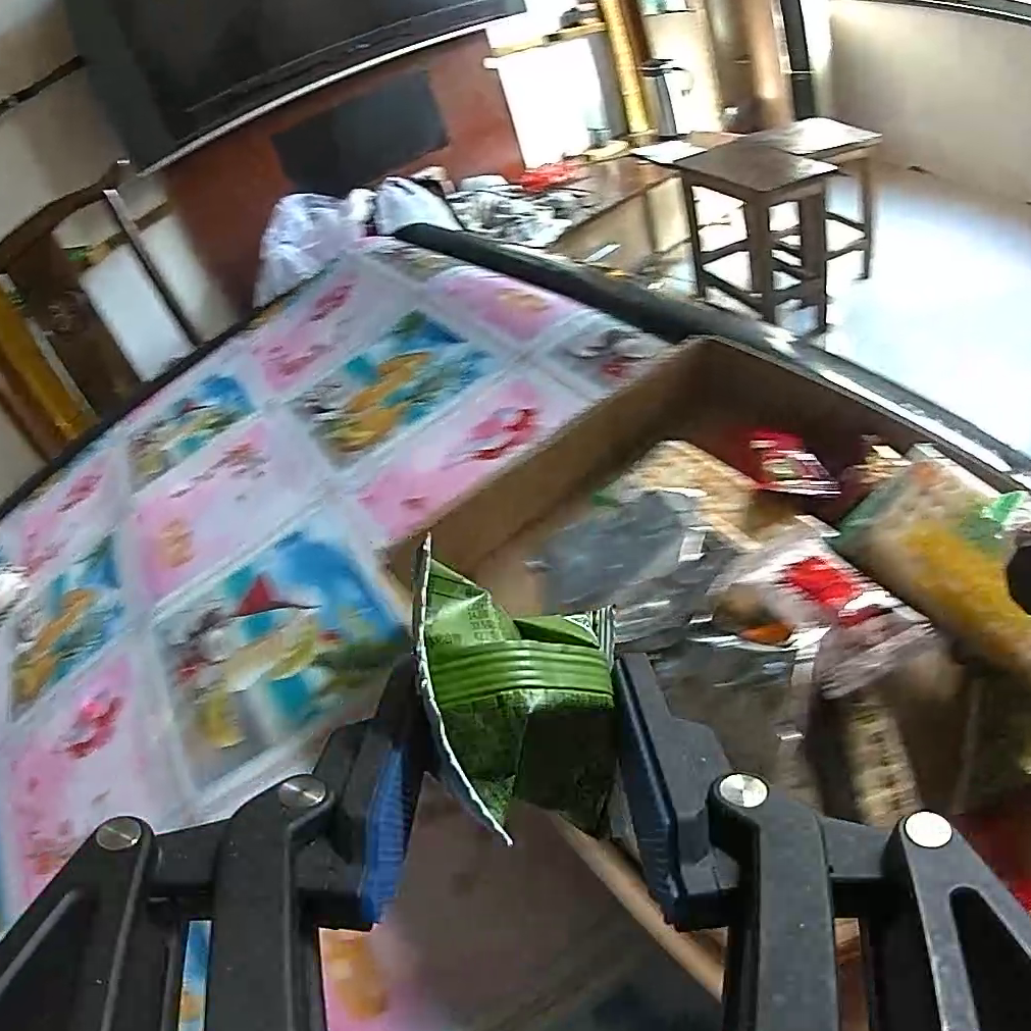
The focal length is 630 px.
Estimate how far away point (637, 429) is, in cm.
30.9
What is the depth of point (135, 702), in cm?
29.0
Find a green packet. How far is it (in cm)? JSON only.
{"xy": [516, 697], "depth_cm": 9.5}
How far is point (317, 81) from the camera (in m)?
1.257
